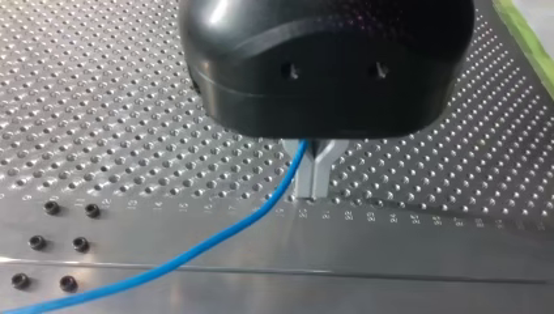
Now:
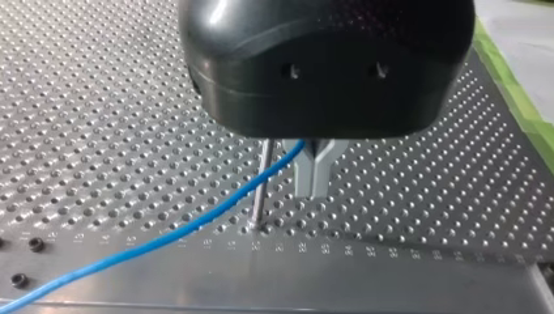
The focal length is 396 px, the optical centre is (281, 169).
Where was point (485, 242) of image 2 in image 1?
[505, 210]
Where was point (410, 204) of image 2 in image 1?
[431, 173]
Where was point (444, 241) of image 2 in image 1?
[465, 208]
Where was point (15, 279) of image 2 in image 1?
[76, 242]
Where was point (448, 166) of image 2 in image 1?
[468, 136]
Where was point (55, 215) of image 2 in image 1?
[107, 182]
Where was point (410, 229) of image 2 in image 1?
[432, 197]
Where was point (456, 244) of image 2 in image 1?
[477, 211]
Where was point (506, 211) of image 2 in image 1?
[526, 180]
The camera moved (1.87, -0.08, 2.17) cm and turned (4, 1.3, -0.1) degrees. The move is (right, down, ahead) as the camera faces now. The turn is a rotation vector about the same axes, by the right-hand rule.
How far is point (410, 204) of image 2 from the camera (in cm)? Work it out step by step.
Same point in image 1: (431, 173)
Lens distortion: small
With the camera's turn undone = (431, 173) rotated by (-4, -1.3, 0.1) degrees = (421, 201)
Parallax in x = 421 - 410 = 11 px
Pixels from centre = 421 - 281 = 140 px
Depth = (focal length × move right - pixels from centre × move ahead) / parallax = (396 × 1.87 - 140 × 2.17) / 11 = (740.52 - 303.8) / 11 = 436.72 / 11 = 39.7 cm
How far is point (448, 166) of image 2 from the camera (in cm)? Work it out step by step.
Same point in image 1: (468, 136)
Lens distortion: small
With the camera's turn undone = (468, 136) rotated by (-4, -1.3, 0.1) degrees = (457, 164)
Parallax in x = 457 - 448 = 9 px, too small to triangulate
Depth ≈ 43.2 cm
